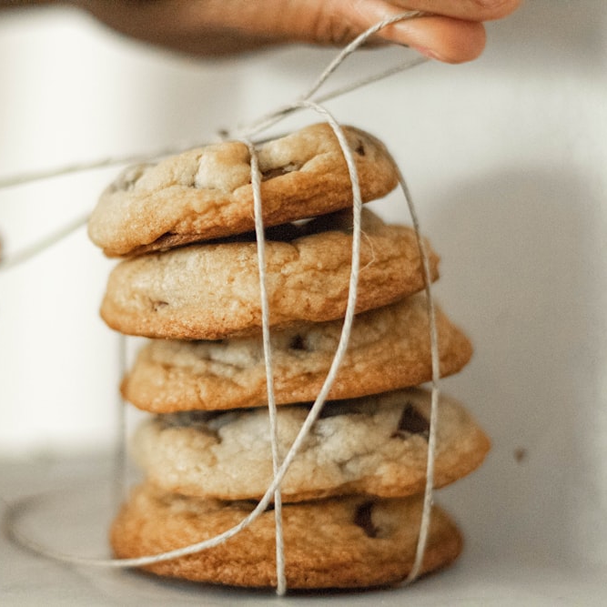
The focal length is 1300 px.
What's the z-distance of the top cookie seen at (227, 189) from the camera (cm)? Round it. 30
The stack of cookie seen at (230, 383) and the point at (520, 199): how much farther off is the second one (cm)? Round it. 5
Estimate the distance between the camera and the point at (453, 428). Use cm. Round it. 32
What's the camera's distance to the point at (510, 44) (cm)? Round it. 35
